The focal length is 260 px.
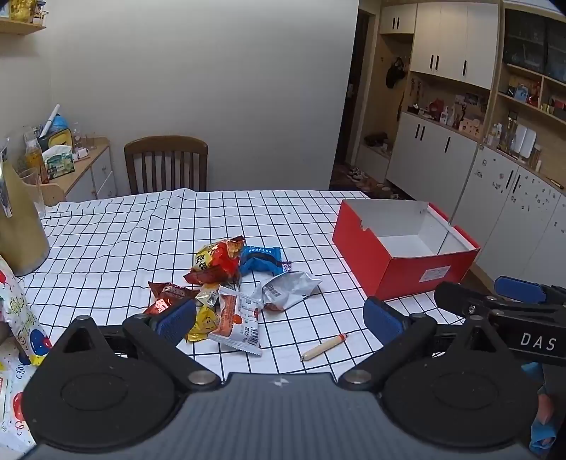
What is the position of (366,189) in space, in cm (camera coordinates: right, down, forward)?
(92.3, -50.7, 272.4)

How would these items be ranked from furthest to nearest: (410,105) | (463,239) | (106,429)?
1. (410,105)
2. (463,239)
3. (106,429)

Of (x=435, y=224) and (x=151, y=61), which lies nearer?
(x=435, y=224)

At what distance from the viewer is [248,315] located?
0.365 meters

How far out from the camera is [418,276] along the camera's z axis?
17.10 inches

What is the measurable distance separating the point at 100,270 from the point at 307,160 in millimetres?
1259

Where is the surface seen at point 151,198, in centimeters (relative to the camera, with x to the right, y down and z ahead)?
(-35.3, -10.3, 66.3)

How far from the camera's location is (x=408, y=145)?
2.270m

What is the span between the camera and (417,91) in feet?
7.089

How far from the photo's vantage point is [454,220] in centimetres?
186.6

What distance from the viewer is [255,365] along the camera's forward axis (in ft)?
1.083

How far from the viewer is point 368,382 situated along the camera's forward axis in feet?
0.190

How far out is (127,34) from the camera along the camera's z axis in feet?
2.573

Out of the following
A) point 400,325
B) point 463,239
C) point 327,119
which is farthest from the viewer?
point 327,119

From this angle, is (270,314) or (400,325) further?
(270,314)

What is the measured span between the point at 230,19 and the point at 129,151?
31.33 inches

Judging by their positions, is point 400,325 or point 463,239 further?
point 463,239

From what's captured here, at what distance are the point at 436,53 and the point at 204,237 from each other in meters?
2.489

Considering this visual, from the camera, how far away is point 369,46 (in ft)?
7.839

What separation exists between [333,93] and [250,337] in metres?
1.345

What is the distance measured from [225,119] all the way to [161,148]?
341 millimetres

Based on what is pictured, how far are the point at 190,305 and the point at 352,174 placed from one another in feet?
9.934

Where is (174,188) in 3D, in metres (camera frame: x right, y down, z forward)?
(-0.540, -0.244, 1.255)
